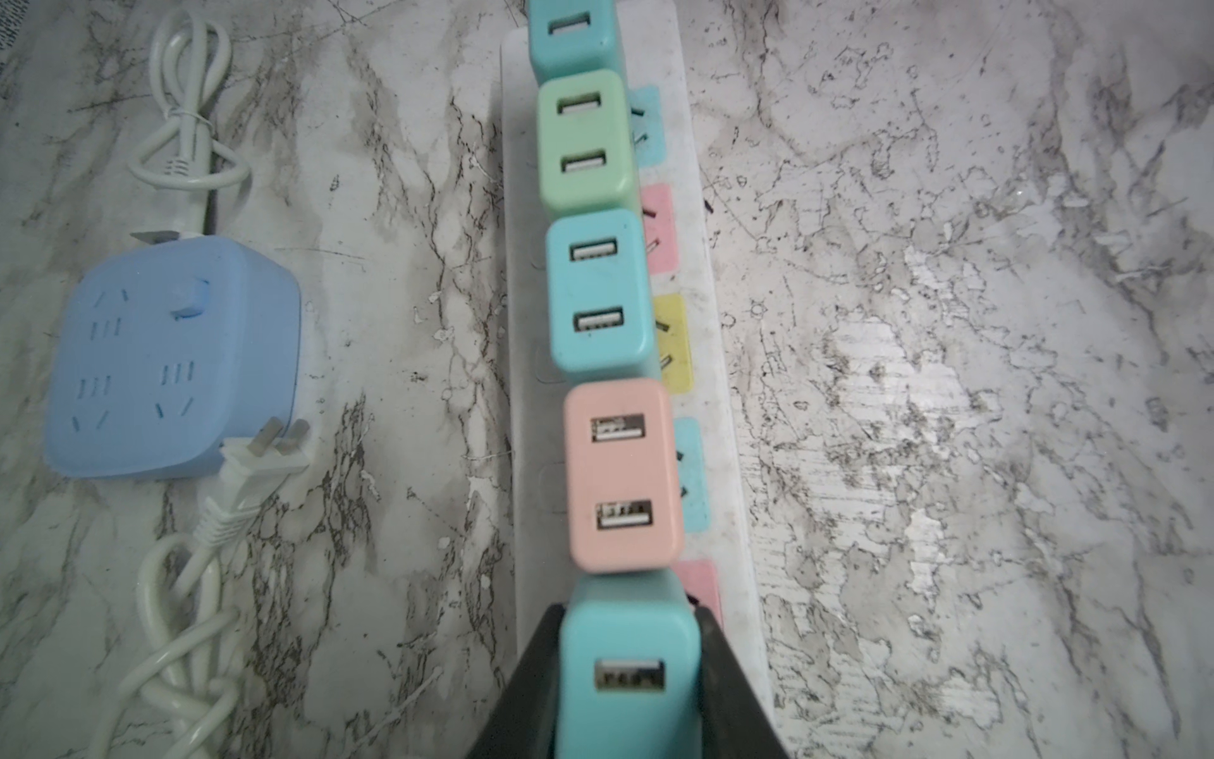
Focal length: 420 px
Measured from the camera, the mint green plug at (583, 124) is 11 centimetres away.
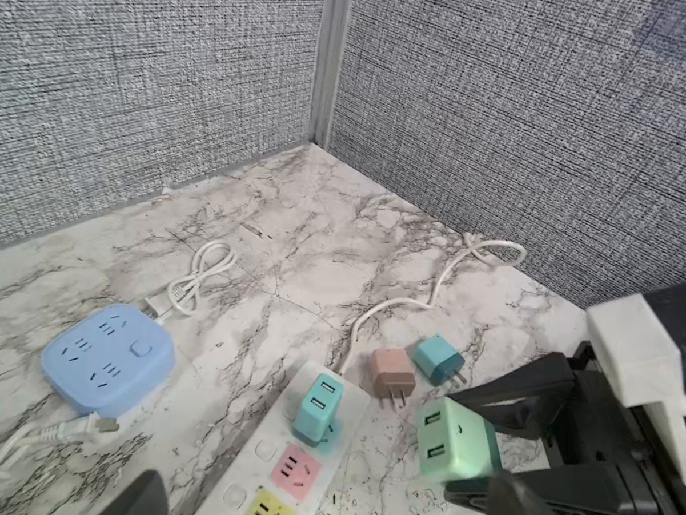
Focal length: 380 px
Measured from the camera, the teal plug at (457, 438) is 20 centimetres away.
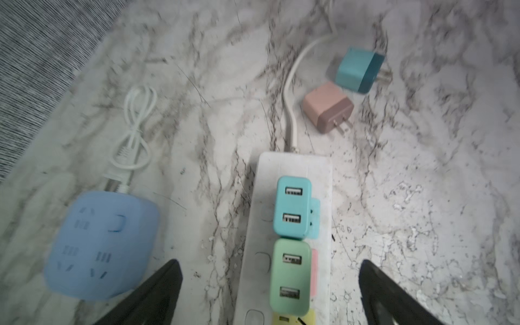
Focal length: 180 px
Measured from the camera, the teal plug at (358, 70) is 21 centimetres away.
